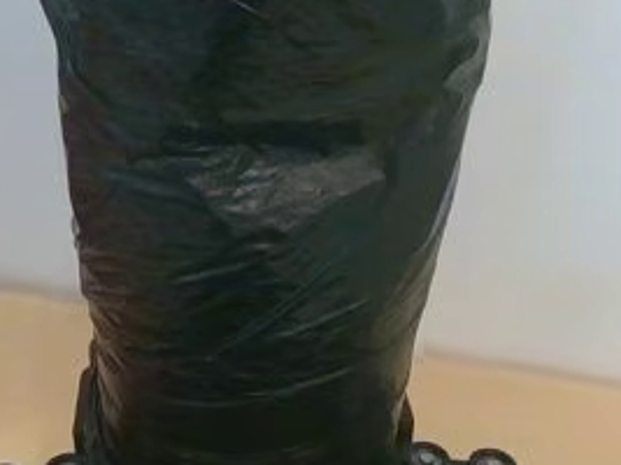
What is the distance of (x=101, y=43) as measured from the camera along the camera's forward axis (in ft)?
0.294

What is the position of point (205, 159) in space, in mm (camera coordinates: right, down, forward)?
(-11, -8, 93)

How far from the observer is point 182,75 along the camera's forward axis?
0.289 ft

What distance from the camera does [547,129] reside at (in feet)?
0.708

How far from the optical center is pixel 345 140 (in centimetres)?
9.5

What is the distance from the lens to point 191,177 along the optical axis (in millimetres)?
94

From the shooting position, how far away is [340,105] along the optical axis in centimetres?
9.2

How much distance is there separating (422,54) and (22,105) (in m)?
0.171

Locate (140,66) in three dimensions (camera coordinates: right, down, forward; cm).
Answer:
(-1.7, -1.6, 8.9)

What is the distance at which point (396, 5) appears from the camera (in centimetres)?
8.7

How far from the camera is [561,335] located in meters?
0.258

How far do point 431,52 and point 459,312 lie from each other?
0.572ft

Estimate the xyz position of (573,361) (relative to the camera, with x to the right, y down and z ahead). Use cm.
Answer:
(7.2, 3.6, 26.3)

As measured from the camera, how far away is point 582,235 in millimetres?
235
